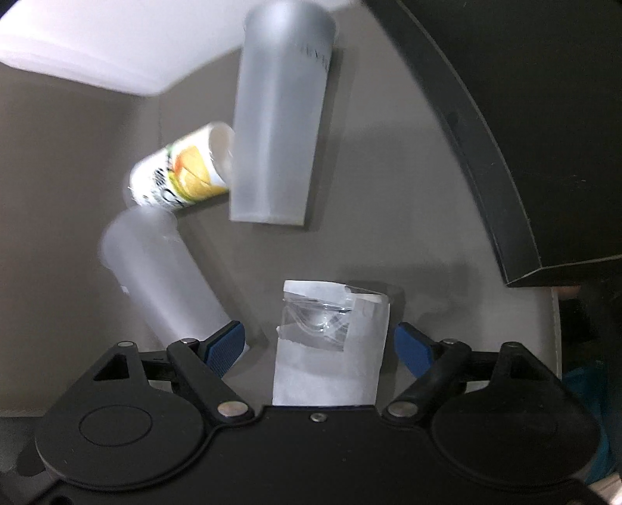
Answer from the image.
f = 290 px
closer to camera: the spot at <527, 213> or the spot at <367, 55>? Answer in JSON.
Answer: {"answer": "spot at <527, 213>"}
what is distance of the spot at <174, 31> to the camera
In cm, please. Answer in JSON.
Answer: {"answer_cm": 25.5}
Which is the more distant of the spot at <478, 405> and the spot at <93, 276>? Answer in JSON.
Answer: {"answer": "spot at <93, 276>"}
